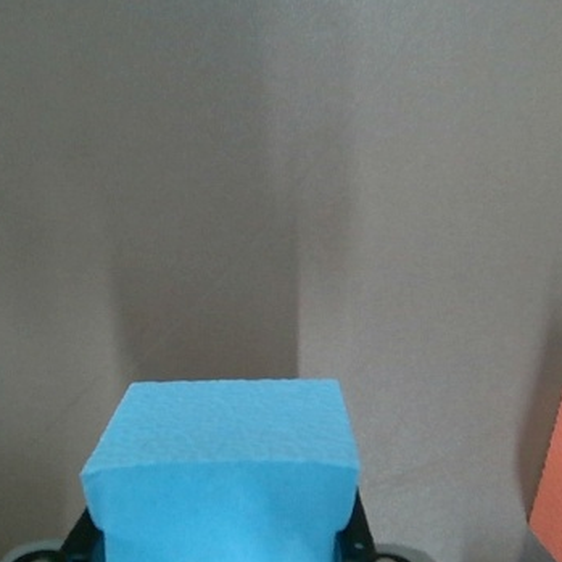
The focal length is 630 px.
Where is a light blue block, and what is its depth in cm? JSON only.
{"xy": [221, 482], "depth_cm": 12.7}
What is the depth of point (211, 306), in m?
0.237
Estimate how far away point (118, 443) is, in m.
0.135
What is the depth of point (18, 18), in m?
0.226
